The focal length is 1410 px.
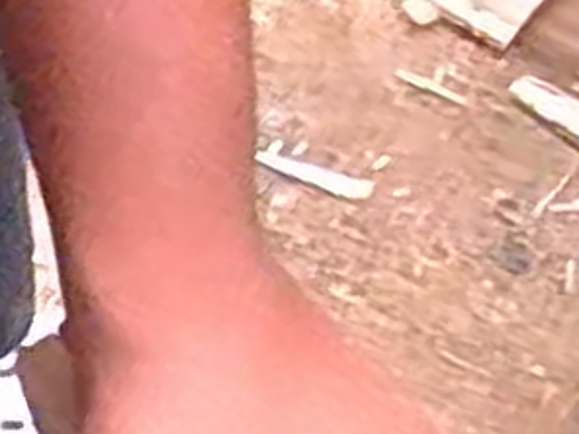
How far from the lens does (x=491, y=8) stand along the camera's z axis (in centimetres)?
83.3

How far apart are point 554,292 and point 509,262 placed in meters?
0.027

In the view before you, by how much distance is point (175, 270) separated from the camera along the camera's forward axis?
0.291 m

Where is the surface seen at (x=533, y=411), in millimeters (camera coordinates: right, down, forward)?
(110, 90, 663)

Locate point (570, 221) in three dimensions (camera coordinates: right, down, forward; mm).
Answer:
(139, 3, 739)

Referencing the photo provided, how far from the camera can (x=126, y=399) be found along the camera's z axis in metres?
0.286

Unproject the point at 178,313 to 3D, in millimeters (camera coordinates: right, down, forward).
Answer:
(-23, 20, 292)

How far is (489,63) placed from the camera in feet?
2.671

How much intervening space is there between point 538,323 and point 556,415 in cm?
5.3

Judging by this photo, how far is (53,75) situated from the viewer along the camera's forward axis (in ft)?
0.923

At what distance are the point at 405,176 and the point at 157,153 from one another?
47.5 centimetres

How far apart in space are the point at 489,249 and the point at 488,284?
0.073 feet

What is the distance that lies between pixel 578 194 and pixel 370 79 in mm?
128

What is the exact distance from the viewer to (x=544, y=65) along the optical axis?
0.816m

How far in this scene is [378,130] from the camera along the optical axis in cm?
76.9

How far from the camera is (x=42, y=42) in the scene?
27.9cm

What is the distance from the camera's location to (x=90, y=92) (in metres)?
0.279
